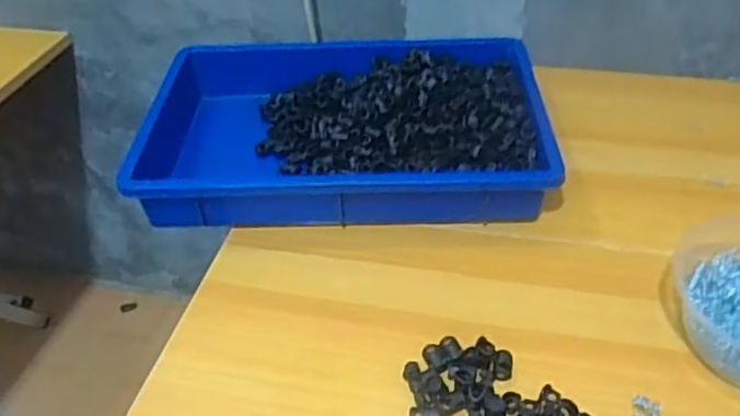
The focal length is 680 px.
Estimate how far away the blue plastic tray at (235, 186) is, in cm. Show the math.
Endpoints: (119, 169), (564, 163)
Actual size ≈ 43.5 cm
Size in the image = √((564 - 119)² + (169 - 163)²) = 445 px
Distance = focal length × actual size / size in the image = 680 × 43.5 / 445 = 66.5 cm
